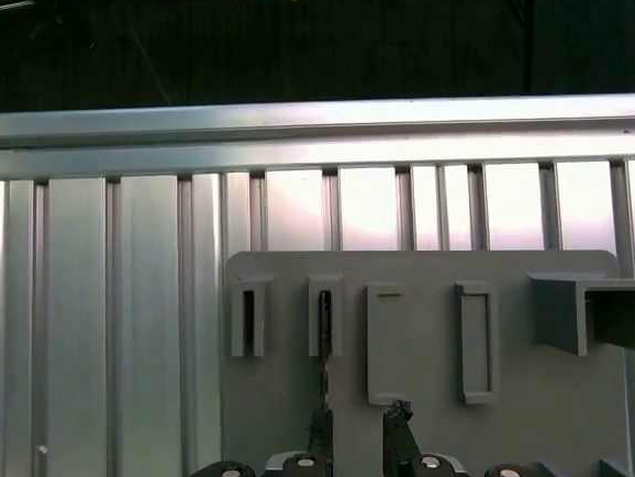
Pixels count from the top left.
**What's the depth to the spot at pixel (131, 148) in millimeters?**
238 mm.

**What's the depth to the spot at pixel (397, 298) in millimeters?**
219 mm.

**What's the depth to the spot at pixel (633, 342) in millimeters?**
198 mm.

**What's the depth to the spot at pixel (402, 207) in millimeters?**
237 mm.

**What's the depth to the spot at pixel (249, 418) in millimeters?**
225 mm.

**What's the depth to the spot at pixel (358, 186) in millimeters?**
236 mm.

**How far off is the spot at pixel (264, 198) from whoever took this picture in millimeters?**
238 mm.

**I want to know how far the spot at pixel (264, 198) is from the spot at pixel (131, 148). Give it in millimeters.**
77 mm.

